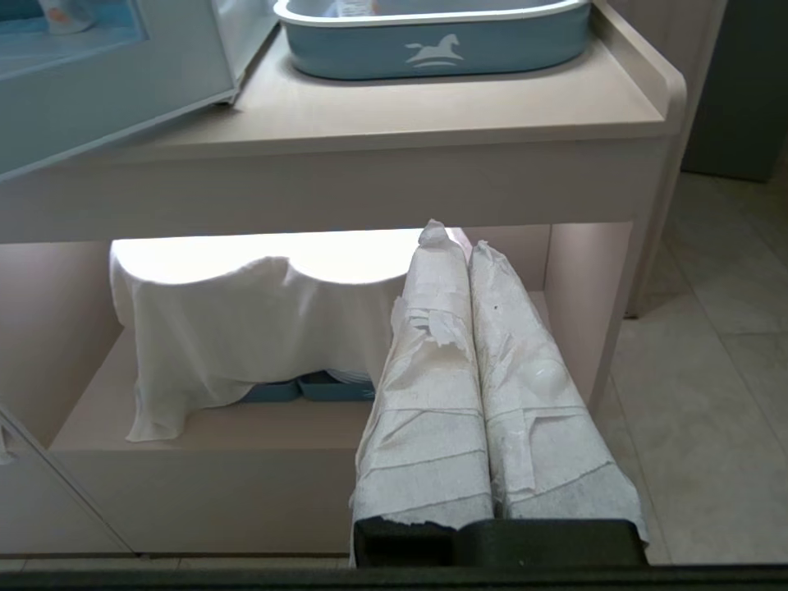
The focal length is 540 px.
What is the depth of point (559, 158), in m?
0.473
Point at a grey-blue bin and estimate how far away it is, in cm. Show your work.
Location: (430, 38)
Edge pixels: (288, 39), (588, 39)
Size in the image = 588 - 288 = 300 px
Physical size ≈ 31.4 cm
Distance from the camera = focal length * physical size / size in the image = 540 * 31.4 / 300 = 56.5 cm
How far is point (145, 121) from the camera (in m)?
0.476
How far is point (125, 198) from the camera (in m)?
0.507
